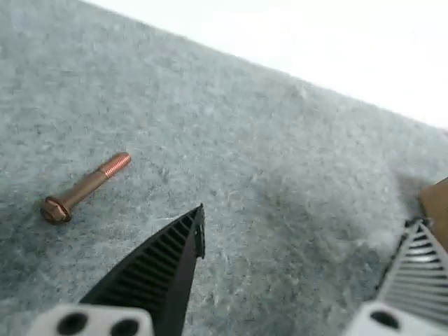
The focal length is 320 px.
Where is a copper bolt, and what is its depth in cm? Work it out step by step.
Location: (85, 187)
Opposite edges: (45, 216), (125, 166)
Span in pixels = sqrt((125 - 45)^2 + (216 - 166)^2) = 94 px
Real span ≈ 6.7 cm
Distance from the camera = focal length * real span / span in pixels = 320 * 6.7 / 94 = 22.8 cm
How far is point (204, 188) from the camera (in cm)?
26.5
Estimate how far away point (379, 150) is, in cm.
40.0
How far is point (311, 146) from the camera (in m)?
0.352
